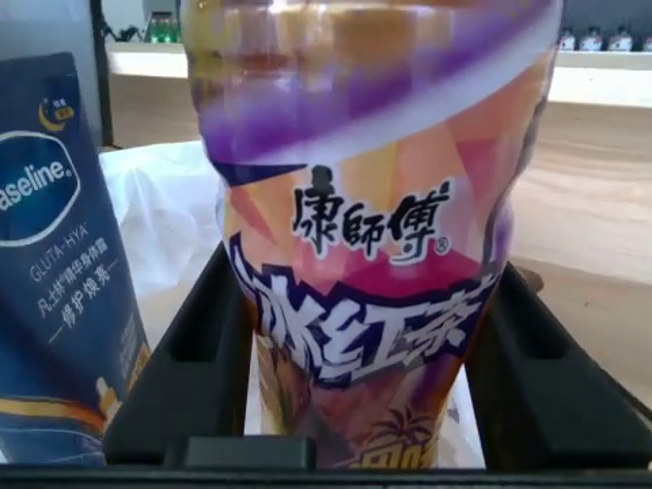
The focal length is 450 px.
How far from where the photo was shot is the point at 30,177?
0.424ft

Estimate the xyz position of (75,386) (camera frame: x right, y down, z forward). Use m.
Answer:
(-0.084, 0.048, 0.149)

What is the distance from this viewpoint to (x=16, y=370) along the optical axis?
0.426 ft

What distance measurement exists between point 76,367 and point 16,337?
1.04 inches

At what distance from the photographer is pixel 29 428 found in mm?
138

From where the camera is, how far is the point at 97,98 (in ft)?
1.337

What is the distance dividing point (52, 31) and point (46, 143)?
29.7 cm

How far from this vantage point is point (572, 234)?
34.1 cm

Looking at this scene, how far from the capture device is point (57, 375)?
0.464 feet

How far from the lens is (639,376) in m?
0.298

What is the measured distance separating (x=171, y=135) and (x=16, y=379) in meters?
0.380

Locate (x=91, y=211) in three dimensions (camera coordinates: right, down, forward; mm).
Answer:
(-81, -11, 153)

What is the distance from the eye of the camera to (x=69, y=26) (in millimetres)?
368

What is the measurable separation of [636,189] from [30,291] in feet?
1.162

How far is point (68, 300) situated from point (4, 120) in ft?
0.192

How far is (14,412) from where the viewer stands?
0.439ft

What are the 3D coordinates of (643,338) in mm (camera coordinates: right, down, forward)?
(232, 69, 328)

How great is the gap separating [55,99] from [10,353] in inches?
3.03
